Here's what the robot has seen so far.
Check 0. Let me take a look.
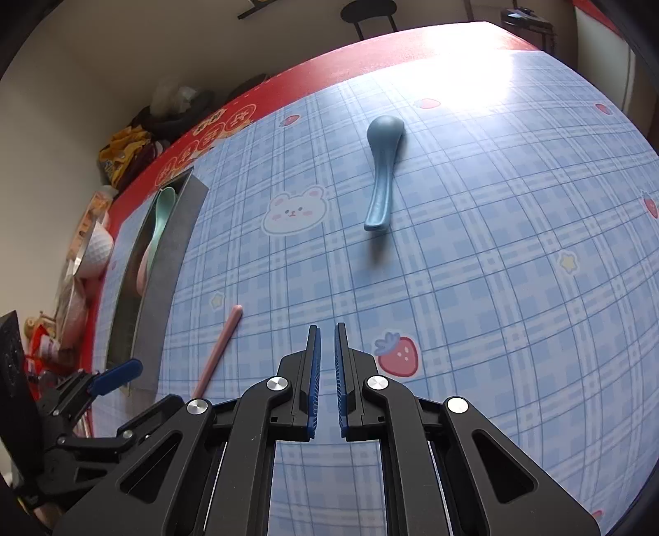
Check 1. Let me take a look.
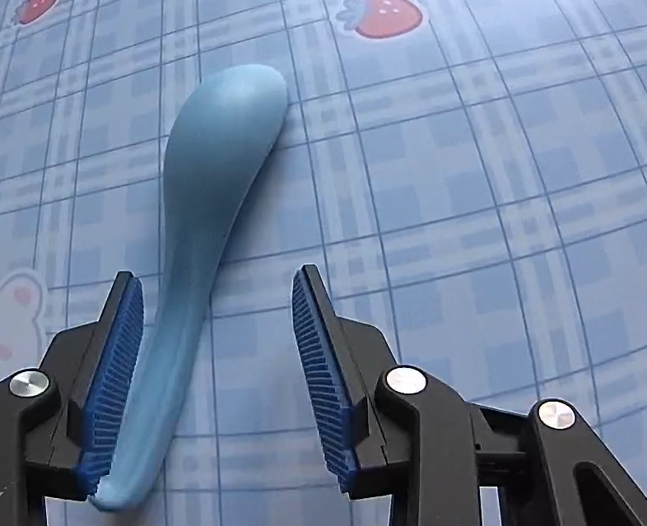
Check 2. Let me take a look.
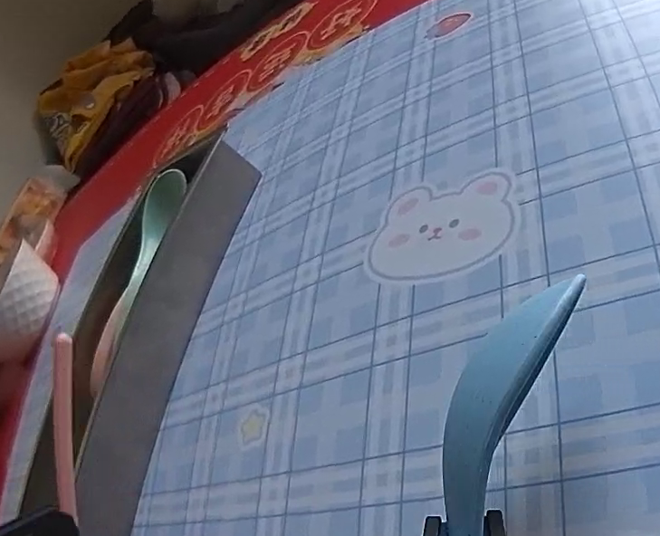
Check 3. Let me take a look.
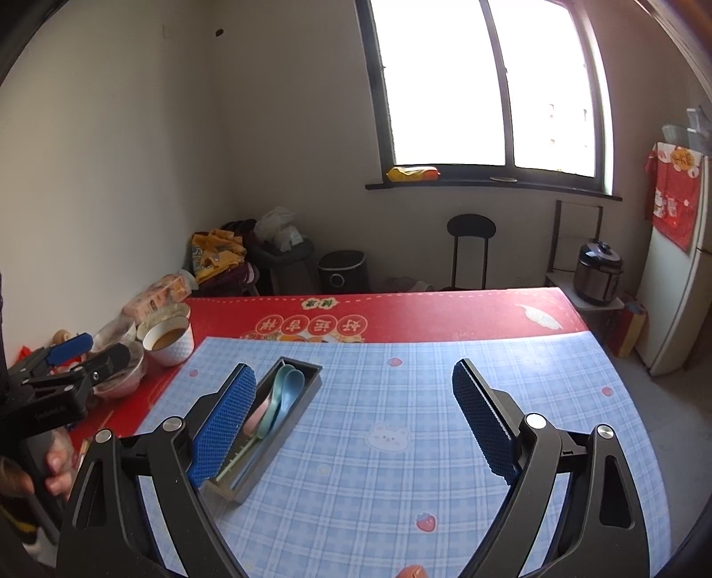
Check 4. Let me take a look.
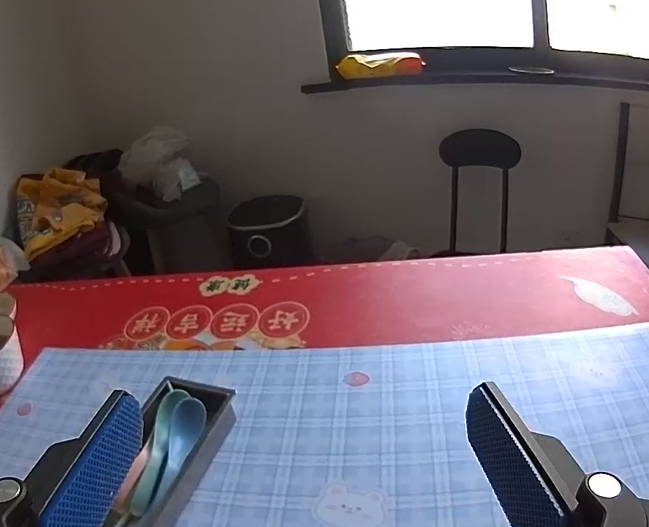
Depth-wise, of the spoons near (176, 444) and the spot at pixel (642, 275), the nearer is the spoons near (176, 444).
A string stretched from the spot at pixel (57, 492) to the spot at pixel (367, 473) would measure 37.7 centimeters.
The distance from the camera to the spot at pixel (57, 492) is 6.8 centimeters.
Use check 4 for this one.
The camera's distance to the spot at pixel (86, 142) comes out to 137.1 centimeters.
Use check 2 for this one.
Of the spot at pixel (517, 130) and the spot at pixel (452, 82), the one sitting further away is the spot at pixel (452, 82).
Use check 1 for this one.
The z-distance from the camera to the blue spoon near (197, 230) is 14.2 centimeters.
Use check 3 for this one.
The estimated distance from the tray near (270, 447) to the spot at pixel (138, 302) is 74.9 centimeters.
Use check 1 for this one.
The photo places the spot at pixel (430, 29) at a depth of 16.1 centimeters.
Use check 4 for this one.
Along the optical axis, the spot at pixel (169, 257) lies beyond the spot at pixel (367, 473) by 114.7 centimeters.
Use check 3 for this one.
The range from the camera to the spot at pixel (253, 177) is 134.7 centimeters.
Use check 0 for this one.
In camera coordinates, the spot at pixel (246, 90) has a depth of 86.0 centimeters.
